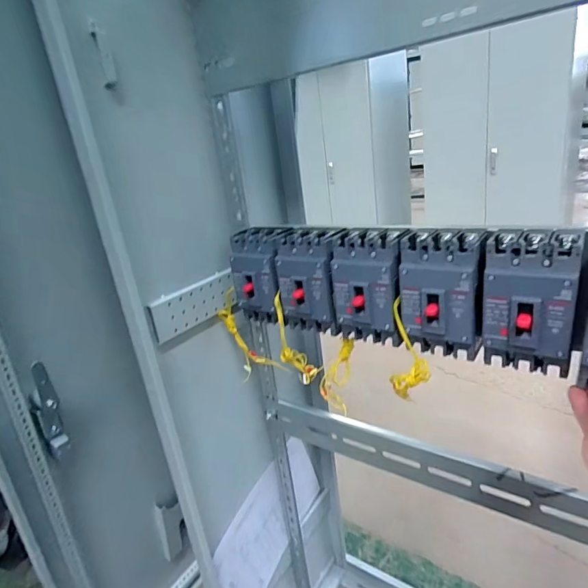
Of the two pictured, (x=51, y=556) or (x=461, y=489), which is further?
(x=51, y=556)

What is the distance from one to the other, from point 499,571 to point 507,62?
216.5 cm

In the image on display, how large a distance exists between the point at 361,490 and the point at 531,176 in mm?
1893

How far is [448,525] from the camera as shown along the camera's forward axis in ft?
3.516

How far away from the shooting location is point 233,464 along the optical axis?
0.733 metres

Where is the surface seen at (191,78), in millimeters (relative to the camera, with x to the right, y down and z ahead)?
(-143, -301, 585)

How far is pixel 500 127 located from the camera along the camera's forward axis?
221.1 cm

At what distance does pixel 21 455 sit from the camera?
1.869 ft

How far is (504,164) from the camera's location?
227.0 centimetres

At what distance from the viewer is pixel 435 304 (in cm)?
42.9

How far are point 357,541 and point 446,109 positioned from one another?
7.191 ft

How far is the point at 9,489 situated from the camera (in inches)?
22.22

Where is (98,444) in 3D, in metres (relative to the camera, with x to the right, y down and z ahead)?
(-0.309, 0.237, 0.661)

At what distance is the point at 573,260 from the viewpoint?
360 millimetres

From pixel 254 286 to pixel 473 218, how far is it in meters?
2.229

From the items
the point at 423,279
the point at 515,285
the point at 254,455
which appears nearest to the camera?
the point at 515,285

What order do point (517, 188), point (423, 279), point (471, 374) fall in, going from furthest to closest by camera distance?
point (517, 188)
point (471, 374)
point (423, 279)

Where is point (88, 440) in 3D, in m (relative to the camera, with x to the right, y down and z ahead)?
(-0.318, 0.227, 0.647)

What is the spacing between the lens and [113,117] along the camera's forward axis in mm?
487

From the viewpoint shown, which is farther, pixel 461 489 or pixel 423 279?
pixel 461 489

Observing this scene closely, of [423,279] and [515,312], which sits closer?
[515,312]

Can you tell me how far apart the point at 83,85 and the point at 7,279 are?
0.826ft

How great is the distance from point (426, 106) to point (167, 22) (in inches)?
88.32
